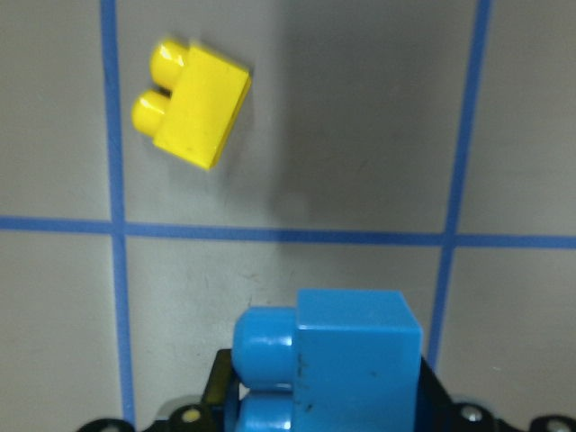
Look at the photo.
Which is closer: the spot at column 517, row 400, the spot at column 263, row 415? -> The spot at column 263, row 415.
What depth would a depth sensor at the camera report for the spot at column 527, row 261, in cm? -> 31.4cm.
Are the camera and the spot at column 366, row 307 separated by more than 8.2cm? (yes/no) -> Yes.
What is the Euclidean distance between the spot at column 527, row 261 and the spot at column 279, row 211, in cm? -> 19.1cm.
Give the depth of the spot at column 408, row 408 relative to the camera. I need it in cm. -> 12.6cm.
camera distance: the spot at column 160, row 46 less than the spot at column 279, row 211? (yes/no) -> Yes.
